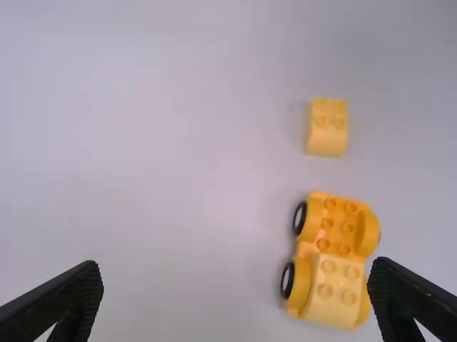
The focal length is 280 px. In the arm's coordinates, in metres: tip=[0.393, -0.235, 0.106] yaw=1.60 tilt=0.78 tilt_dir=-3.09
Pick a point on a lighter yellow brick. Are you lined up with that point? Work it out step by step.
Lighter yellow brick: pixel (334, 288)
Going straight down, the gripper lands at: (240, 269)
Gap right in the picture ≈ 0.063 m
Gap up in the picture ≈ -0.012 m
Picture right, in the arm's axes = (cos(yaw), sin(yaw)) = (cos(1.60), sin(1.60)) = (-0.029, 1.000)
Picture up, in the arm's axes = (-sin(yaw), cos(yaw)) = (-1.000, -0.029)
Move = gap right × picture right + gap up × picture up = 0.063 × (-0.029, 1.000) + (-0.012) × (-1.000, -0.029) = (0.010, 0.063) m
Goal = tip + move = (0.393, -0.235) + (0.010, 0.063) = (0.403, -0.172) m
Distance to move = √(0.010² + 0.063²) = 0.064 m
Lined up (within 0.02 m)? 0.064 ≥ 0.02, so no
